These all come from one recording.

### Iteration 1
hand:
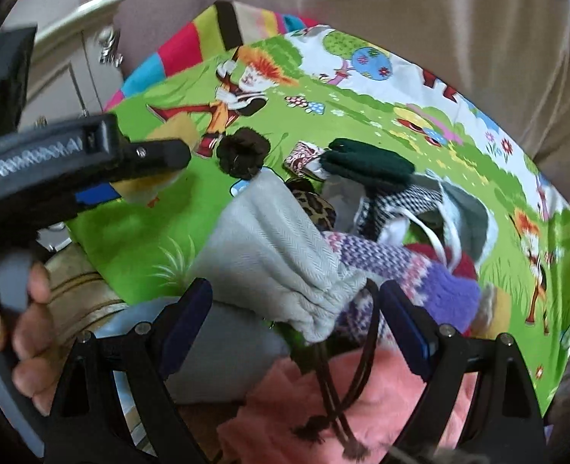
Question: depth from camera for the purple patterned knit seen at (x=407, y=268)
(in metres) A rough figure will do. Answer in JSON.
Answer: {"result_m": 0.12}

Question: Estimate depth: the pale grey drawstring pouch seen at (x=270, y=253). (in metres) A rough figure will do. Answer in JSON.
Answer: {"result_m": 0.13}

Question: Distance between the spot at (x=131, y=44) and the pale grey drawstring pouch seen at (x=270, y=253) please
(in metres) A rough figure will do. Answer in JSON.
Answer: {"result_m": 0.61}


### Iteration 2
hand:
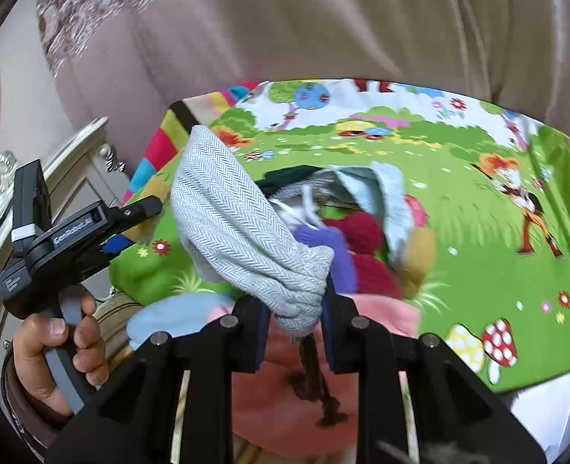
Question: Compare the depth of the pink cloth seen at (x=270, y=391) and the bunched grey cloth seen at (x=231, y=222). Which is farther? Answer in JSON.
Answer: {"result": "pink cloth"}

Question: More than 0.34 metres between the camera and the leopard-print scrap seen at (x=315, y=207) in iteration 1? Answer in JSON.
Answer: {"result": false}

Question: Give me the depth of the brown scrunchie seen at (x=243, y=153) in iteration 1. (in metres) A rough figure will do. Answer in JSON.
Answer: {"result_m": 0.21}

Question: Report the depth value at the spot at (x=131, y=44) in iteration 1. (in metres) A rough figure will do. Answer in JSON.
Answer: {"result_m": 0.33}

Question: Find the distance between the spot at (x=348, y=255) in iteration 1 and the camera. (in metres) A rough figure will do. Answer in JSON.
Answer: {"result_m": 0.14}

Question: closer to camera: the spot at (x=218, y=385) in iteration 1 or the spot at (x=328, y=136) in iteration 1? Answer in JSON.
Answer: {"result": "spot at (x=218, y=385) in iteration 1"}

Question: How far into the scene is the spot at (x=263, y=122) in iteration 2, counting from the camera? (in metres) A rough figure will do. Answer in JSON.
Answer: {"result_m": 0.56}

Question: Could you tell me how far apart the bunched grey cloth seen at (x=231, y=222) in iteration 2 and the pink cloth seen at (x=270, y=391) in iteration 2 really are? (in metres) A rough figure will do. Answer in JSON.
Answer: {"result_m": 0.13}

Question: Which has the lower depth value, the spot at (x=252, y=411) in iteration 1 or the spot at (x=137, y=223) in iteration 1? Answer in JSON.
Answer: {"result": "spot at (x=252, y=411) in iteration 1"}

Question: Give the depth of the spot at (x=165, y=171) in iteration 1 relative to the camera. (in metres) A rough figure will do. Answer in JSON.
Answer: {"result_m": 0.11}

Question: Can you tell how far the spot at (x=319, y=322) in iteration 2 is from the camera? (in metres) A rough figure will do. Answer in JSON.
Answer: {"result_m": 0.11}

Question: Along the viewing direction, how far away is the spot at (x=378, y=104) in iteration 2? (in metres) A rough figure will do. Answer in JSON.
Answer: {"result_m": 0.50}

